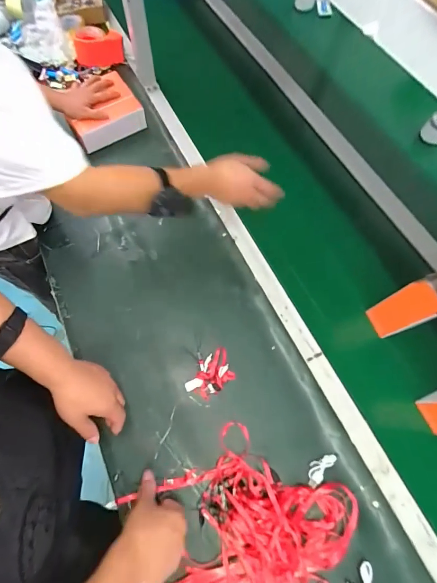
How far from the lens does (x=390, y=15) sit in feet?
2.242

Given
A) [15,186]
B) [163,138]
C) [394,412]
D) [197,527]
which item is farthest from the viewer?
[163,138]

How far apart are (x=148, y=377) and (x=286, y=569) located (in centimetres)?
35.5

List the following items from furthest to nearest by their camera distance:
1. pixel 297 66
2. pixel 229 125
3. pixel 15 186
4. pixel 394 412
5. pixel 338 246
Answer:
1. pixel 229 125
2. pixel 297 66
3. pixel 338 246
4. pixel 394 412
5. pixel 15 186

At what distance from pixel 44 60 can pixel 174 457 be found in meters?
1.179

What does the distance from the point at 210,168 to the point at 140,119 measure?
0.386m

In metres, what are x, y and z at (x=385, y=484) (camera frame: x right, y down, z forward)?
(0.269, 0.310, 0.624)

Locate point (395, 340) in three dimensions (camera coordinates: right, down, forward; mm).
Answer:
(353, 91, 739)

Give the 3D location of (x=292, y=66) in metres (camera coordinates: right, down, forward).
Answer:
(0.280, -0.877, 1.236)

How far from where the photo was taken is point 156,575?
0.470 m

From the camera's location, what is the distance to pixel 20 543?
316 millimetres

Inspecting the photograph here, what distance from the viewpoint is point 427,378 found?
0.701m

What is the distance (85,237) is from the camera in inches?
29.30

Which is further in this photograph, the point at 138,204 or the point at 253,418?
the point at 253,418

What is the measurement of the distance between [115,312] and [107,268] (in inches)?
3.91

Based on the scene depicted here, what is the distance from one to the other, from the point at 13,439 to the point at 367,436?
1.827 feet

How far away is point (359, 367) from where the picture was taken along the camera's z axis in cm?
80.2

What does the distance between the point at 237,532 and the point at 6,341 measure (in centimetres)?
44.5

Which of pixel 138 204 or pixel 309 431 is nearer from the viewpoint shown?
pixel 138 204

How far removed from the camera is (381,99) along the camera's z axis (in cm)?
123.6

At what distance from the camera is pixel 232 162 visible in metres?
0.580

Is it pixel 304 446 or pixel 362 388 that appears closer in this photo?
pixel 304 446

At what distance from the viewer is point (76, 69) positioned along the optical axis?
2.943ft
